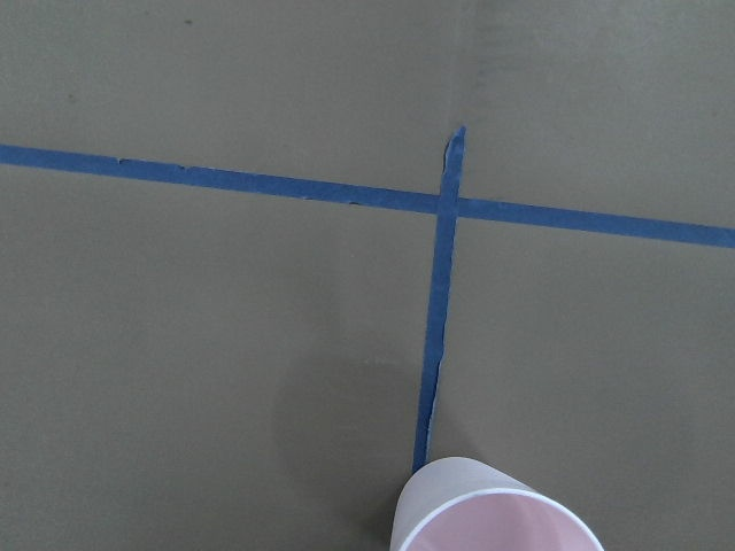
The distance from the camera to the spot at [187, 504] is 26 centimeters.
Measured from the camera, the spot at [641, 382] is 26 centimeters away.
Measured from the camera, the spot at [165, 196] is 27 centimeters away.
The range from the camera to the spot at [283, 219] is 27 centimeters.
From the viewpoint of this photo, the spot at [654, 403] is 26 centimeters away.
